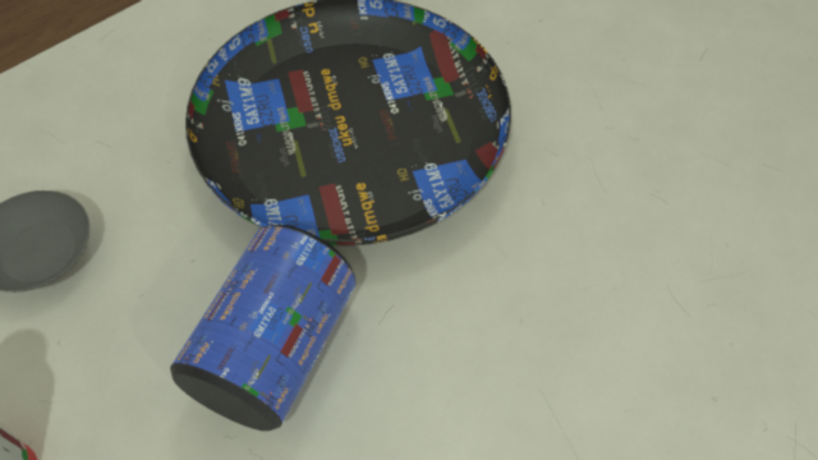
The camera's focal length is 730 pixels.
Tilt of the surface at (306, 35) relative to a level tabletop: 35°
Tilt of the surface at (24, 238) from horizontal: 0°
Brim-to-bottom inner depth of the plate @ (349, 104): 2.8 centimeters
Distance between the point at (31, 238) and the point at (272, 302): 22.3 centimeters
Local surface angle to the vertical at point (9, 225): 50°
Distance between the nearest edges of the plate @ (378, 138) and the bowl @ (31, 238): 8.2 centimeters
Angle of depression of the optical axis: 57°
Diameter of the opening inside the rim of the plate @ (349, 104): 24.6 centimeters
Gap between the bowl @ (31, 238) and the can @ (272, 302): 11.3 centimeters
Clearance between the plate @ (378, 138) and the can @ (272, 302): 1.0 centimeters
